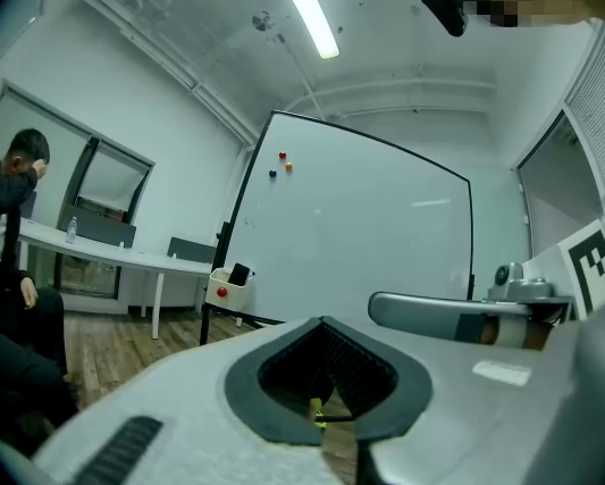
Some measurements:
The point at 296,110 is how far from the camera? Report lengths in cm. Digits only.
228

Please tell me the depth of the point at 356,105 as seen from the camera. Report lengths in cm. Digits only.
188

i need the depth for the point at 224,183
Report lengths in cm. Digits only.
252

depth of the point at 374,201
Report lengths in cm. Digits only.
66

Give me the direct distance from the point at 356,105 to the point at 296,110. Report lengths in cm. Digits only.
94

